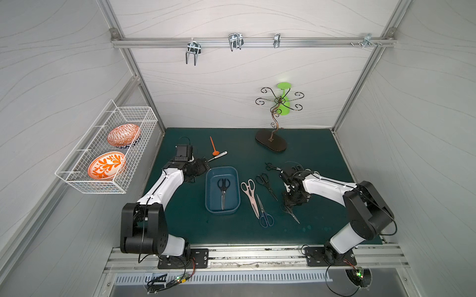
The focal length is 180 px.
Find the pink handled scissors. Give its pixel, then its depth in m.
(248, 187), 0.957 m
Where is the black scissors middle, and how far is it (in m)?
(262, 179), 0.986 m
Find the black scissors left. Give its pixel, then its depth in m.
(223, 184), 0.959 m
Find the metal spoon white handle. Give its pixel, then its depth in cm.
(223, 154), 109.6 cm
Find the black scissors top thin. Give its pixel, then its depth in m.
(269, 166), 1.044 m
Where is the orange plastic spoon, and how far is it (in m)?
(216, 152), 1.111 m
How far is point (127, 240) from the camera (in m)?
0.433
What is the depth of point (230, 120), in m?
1.205
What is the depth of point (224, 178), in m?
0.984
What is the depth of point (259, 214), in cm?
86.7
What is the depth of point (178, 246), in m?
0.619
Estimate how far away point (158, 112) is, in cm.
114.9
